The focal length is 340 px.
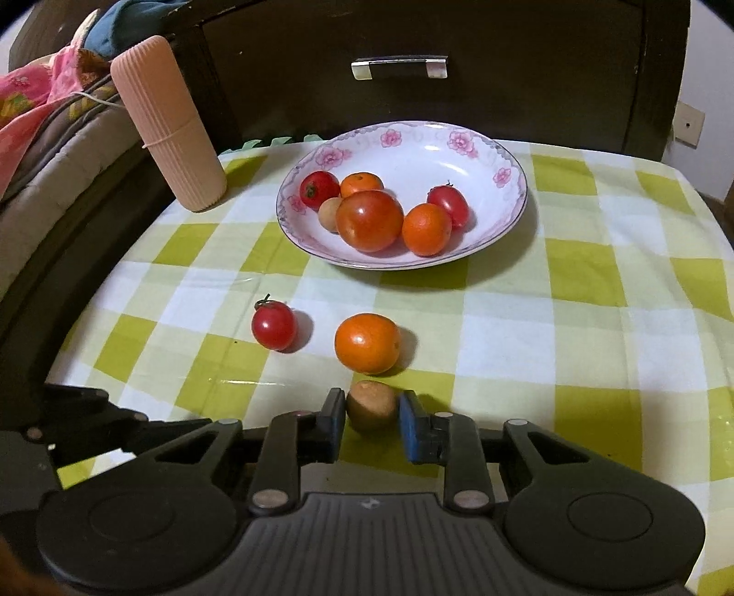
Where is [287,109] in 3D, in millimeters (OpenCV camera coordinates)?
(-95, -244, 338)

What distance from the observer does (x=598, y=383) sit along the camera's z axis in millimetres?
158

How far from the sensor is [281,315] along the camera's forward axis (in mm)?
197

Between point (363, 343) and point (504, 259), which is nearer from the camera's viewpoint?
point (363, 343)

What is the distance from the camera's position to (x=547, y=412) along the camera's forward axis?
0.158 meters

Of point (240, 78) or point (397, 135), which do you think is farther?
point (240, 78)

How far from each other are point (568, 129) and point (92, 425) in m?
0.421

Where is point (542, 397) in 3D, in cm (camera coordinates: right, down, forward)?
(9.3, 4.2, 16.3)

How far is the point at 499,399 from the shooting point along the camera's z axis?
168 millimetres

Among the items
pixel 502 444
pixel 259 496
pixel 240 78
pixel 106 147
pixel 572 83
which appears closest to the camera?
pixel 259 496

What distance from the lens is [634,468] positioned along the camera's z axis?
0.414ft

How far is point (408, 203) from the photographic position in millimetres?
255

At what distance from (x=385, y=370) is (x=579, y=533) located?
0.140 meters

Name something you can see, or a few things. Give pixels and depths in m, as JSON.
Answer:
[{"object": "cherry tomato", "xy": [274, 327], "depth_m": 0.195}, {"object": "orange", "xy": [367, 343], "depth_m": 0.173}]

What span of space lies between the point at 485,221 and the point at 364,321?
11.7cm

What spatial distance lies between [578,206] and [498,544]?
0.272m

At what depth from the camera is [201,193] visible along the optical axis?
0.295 meters

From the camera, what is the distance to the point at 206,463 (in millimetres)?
64
